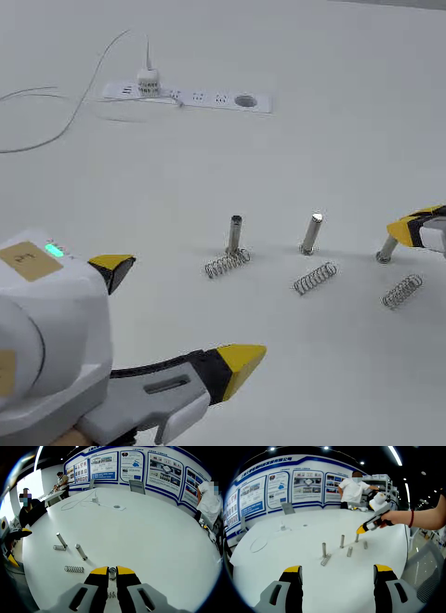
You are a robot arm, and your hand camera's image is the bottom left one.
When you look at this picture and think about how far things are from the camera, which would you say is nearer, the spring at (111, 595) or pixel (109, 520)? The spring at (111, 595)
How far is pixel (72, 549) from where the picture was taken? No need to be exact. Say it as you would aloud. Twenty centimetres
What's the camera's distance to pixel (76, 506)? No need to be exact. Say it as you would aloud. Forty-five centimetres
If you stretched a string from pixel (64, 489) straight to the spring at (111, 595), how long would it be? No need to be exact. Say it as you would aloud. Two hundred seventy-six centimetres
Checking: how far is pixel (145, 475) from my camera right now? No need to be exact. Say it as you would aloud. One hundred thirty-two centimetres
